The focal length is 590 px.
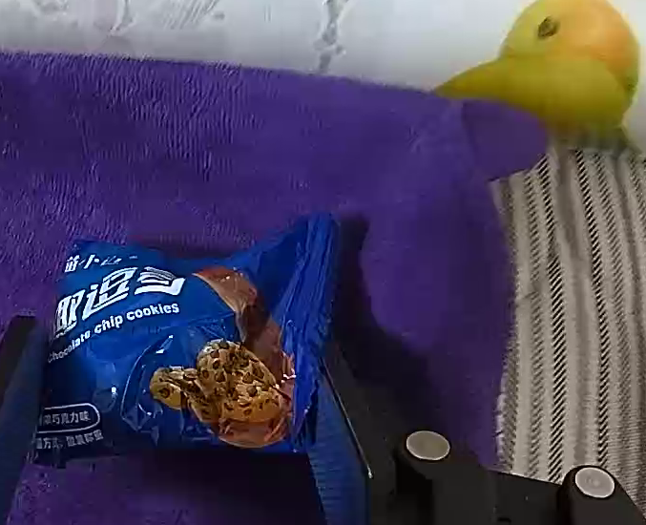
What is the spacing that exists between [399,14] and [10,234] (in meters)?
0.111

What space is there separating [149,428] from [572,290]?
0.409ft

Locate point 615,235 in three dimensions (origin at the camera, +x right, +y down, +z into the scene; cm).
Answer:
(9.5, -0.5, 17.3)

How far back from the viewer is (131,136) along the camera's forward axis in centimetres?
13.3

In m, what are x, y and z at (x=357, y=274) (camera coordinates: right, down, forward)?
(0.008, 0.003, 0.135)

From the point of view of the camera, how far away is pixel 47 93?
0.127 meters

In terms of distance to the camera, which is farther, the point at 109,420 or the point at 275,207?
the point at 275,207

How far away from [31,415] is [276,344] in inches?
1.79

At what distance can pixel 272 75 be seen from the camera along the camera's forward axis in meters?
0.128

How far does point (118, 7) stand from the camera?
11.5 centimetres

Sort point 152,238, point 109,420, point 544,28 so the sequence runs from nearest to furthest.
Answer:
point 109,420 < point 544,28 < point 152,238

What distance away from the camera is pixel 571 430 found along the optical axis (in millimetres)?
150

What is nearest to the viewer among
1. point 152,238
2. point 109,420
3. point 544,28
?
point 109,420

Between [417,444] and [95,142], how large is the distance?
0.337 feet

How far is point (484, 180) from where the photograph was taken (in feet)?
0.398

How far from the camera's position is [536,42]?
0.396 ft

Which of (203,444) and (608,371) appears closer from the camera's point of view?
(203,444)

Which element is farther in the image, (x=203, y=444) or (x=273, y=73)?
(x=273, y=73)

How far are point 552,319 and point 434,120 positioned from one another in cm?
7.1

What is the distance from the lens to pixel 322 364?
0.338ft

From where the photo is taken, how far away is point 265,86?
129mm

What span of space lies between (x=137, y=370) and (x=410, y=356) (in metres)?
0.056

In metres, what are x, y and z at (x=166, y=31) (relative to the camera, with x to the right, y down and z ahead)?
(-0.034, -0.051, 0.120)
